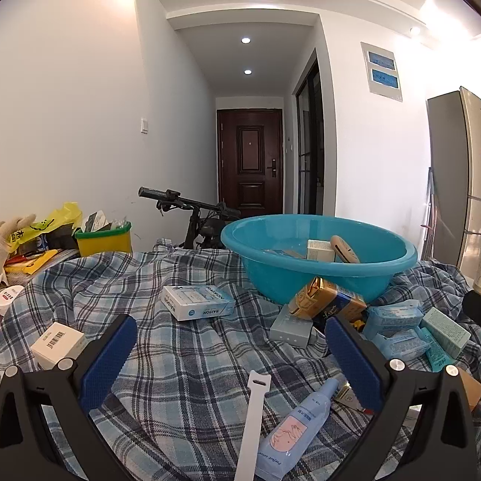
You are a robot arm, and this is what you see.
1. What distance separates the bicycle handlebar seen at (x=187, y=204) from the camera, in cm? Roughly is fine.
Approx. 81cm
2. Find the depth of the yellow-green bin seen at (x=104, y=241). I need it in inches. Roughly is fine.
Approx. 18in
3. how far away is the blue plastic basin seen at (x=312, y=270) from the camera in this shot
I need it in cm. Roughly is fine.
Approx. 23cm
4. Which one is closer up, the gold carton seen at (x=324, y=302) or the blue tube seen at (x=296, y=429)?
The blue tube
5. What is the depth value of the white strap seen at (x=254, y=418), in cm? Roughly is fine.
Approx. 14cm
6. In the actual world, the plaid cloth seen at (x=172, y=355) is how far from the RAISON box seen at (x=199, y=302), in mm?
Approx. 84mm
